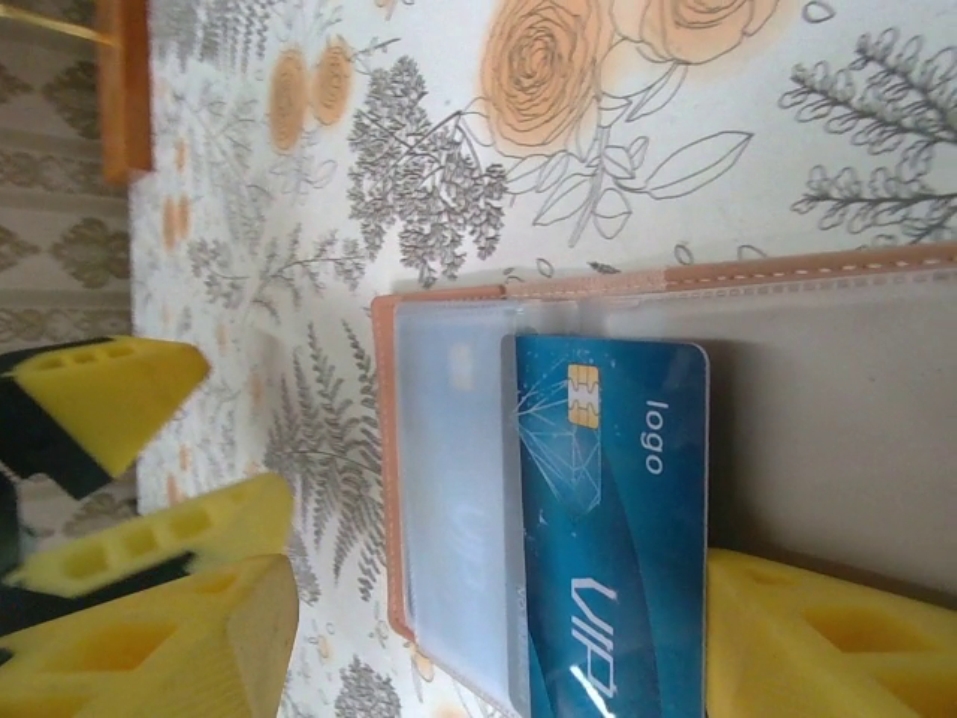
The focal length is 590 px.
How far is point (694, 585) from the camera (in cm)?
8.8
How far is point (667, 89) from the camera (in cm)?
10.6
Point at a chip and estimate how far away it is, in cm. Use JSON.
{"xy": [583, 401], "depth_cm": 10.5}
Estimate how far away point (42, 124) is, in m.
0.523
